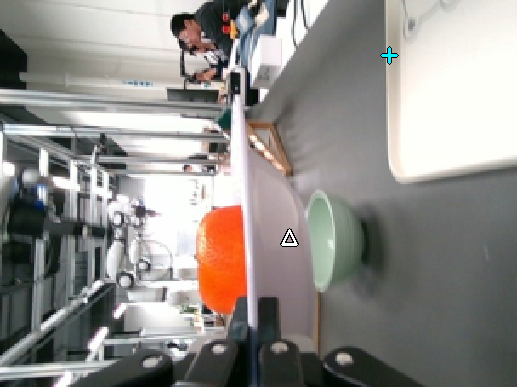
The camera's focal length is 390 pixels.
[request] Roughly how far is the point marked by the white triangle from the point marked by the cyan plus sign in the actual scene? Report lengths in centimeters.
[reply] 36.6
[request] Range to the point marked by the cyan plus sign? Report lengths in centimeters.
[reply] 45.4
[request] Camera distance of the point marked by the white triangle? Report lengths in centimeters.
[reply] 17.2
